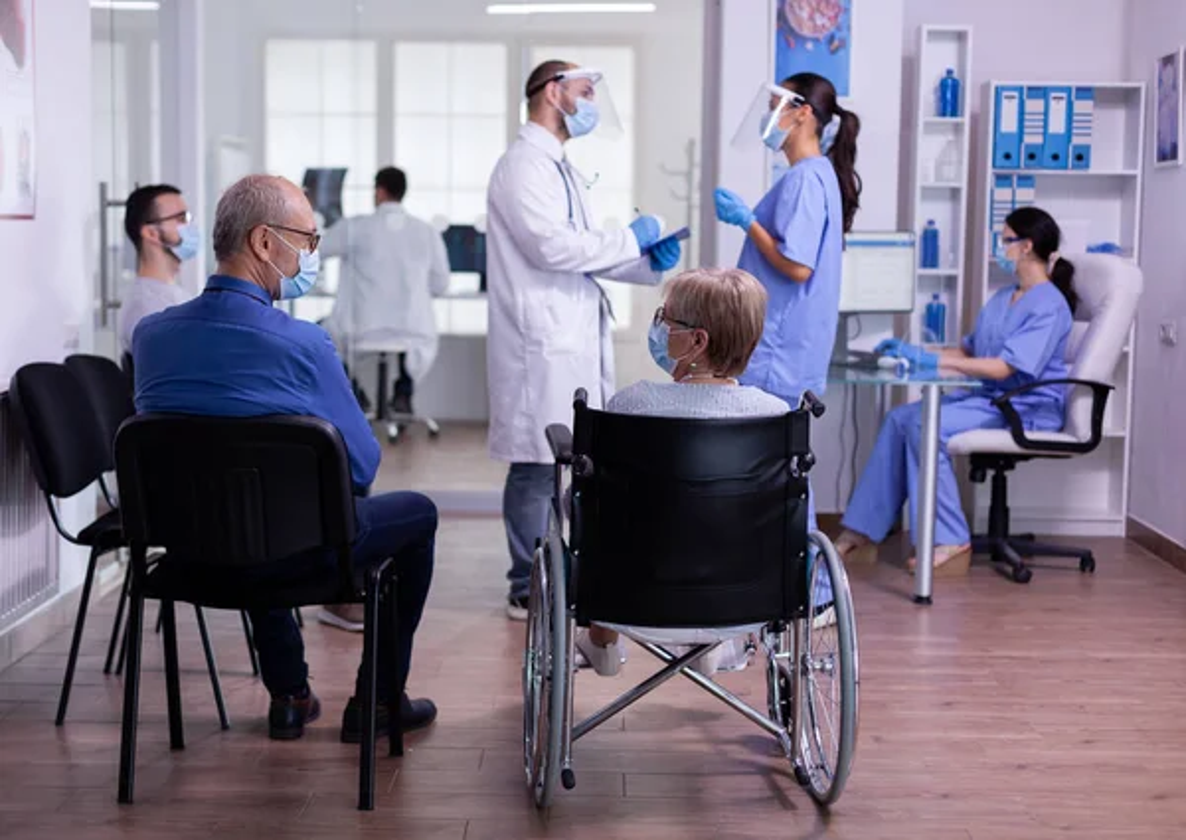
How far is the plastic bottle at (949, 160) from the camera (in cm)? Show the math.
Endpoints: (950, 138), (946, 182)
True size: about 17.0 cm
Size in pixels = sqrt((950 - 946)^2 + (182 - 138)^2) = 44 px
Focal length: about 1610 px
Depth = focal length * true size / size in pixels = 1610 * 17.0 / 44 = 622.0 cm
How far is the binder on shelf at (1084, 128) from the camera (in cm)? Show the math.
Endpoints: (1084, 86), (1080, 170)
True size: about 31.8 cm
Size in pixels = sqrt((1084 - 1080)^2 + (170 - 86)^2) = 84 px
Depth = focal length * true size / size in pixels = 1610 * 31.8 / 84 = 609.5 cm
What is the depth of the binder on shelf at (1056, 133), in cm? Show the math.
Endpoints: (1059, 86), (1055, 169)
True size: about 31.3 cm
Size in pixels = sqrt((1059 - 1055)^2 + (169 - 86)^2) = 83 px
Depth = focal length * true size / size in pixels = 1610 * 31.3 / 83 = 607.1 cm
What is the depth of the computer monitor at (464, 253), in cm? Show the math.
Endpoints: (478, 229), (479, 290)
True size: about 24.8 cm
Size in pixels = sqrt((479 - 478)^2 + (290 - 229)^2) = 61 px
Depth = focal length * true size / size in pixels = 1610 * 24.8 / 61 = 654.6 cm
